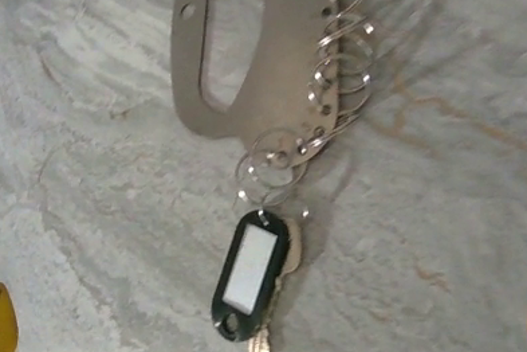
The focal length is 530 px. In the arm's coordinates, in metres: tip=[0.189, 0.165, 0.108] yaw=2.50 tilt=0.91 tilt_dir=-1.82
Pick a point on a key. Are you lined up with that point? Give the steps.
Key: at (294, 247)
Going straight down, the gripper lands at: (398, 305)
Gap right in the image ≈ -0.036 m
Gap up in the image ≈ 0.021 m
Image right, in the arm's axes = (cos(yaw), sin(yaw)) = (cos(2.50), sin(2.50)) = (-0.801, 0.598)
Image up, in the arm's axes = (-sin(yaw), cos(yaw)) = (-0.598, -0.801)
Move = gap right × image right + gap up × image up = -0.036 × (-0.801, 0.598) + 0.021 × (-0.598, -0.801) = (0.016, -0.038) m
Target = tip + move = (0.189, 0.165) + (0.016, -0.038) = (0.205, 0.127) m
Distance to move = √(0.016² + (-0.038)²) = 0.041 m
Lined up (within 0.02 m)? 0.041 ≥ 0.02, so no
